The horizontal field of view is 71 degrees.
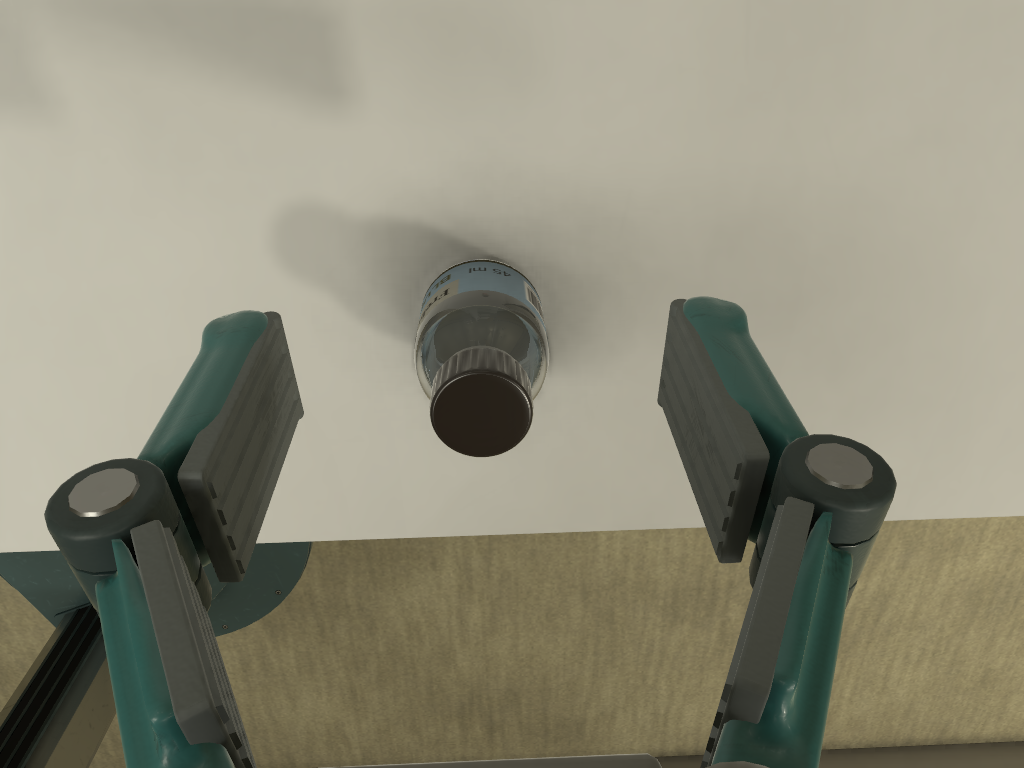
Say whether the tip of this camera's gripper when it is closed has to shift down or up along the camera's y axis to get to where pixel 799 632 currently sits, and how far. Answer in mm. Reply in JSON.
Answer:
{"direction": "down", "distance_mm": 28}

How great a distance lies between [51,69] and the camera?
0.693ft

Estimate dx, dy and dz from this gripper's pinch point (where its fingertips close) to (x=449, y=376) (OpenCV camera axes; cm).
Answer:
(-1.0, -0.2, 5.3)

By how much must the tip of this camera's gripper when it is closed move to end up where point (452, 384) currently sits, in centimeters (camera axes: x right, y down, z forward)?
(-0.9, 0.1, 5.2)

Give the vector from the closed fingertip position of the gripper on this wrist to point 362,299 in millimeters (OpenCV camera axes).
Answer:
(-45, -29, 113)

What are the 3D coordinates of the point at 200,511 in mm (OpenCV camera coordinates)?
(-45, 18, 104)

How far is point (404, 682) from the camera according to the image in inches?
56.63

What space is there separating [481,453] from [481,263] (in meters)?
0.069

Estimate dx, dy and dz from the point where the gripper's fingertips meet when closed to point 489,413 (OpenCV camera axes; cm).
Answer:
(0.0, 0.8, 5.7)

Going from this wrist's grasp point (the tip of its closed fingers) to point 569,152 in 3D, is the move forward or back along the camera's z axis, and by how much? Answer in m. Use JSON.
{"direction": "forward", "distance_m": 0.091}

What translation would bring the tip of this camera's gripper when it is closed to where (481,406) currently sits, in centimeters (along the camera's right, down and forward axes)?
(-0.2, 0.6, 5.5)

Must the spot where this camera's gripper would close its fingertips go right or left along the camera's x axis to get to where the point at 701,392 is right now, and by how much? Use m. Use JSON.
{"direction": "right", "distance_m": 0.037}

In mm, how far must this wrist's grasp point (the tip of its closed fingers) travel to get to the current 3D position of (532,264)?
117

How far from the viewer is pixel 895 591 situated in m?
1.363

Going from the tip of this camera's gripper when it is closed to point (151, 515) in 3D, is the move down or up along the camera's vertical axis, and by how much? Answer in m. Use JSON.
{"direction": "down", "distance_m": 0.018}

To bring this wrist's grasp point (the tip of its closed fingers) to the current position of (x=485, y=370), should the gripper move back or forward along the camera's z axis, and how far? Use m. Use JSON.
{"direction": "forward", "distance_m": 0.051}

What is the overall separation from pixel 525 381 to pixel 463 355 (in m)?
0.018

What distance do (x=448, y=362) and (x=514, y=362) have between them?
0.71 inches

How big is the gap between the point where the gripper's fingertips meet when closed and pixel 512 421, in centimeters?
5.9

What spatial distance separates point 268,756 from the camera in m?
1.536
